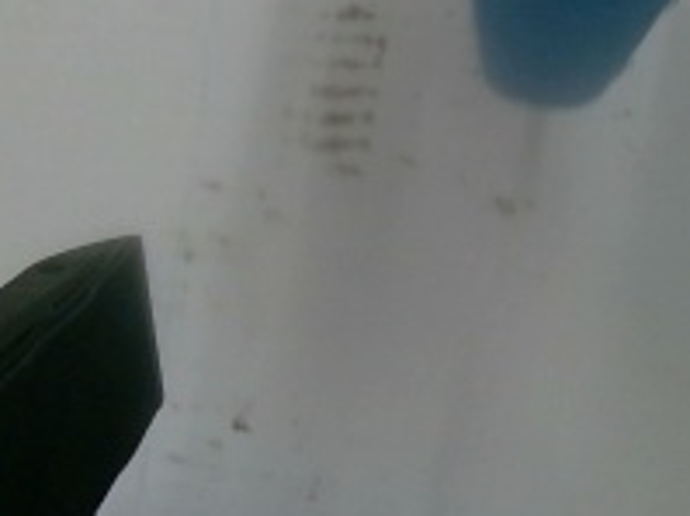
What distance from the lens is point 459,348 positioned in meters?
0.305

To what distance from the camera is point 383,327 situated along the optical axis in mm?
313

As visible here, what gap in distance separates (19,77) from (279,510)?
226mm

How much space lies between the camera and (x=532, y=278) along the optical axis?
0.298 metres

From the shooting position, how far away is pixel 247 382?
32.6 cm

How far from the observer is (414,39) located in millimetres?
312

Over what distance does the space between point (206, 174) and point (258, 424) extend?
4.30 inches

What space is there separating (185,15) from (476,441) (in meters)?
0.222

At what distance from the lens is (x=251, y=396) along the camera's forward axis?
326 mm

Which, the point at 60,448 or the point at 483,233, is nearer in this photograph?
the point at 60,448

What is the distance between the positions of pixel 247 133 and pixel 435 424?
146 millimetres

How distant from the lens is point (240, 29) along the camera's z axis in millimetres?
331

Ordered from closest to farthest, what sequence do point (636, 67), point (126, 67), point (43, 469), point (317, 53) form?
point (43, 469), point (636, 67), point (317, 53), point (126, 67)

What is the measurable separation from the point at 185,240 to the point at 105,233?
0.123 feet

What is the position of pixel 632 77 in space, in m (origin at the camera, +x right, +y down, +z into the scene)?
(0.116, -0.072, 0.290)

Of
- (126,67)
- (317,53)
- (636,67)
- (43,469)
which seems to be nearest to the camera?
(43,469)

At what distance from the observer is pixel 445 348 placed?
306 millimetres

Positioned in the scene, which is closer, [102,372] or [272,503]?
[102,372]

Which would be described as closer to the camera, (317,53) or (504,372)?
(504,372)

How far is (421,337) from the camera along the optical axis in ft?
1.013

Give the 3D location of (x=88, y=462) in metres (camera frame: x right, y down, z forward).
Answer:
(-0.027, 0.021, 0.083)

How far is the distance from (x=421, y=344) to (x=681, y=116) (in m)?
0.139

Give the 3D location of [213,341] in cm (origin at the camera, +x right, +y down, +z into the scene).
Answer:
(-5.5, 3.5, 33.1)
